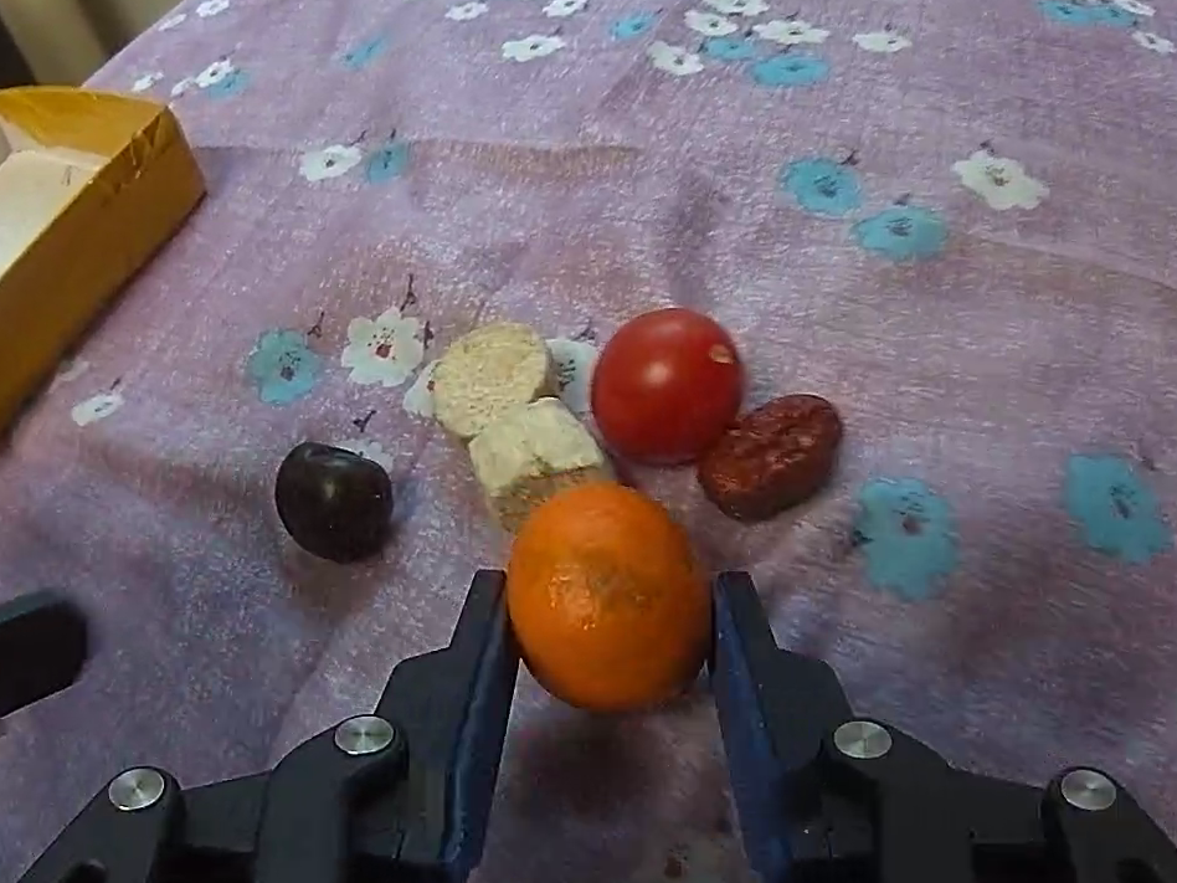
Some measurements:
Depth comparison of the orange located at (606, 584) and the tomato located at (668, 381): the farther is the tomato.
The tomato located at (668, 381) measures 0.028 meters across.
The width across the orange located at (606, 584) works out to 0.030 meters.
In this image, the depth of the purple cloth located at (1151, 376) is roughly 0.145 meters.
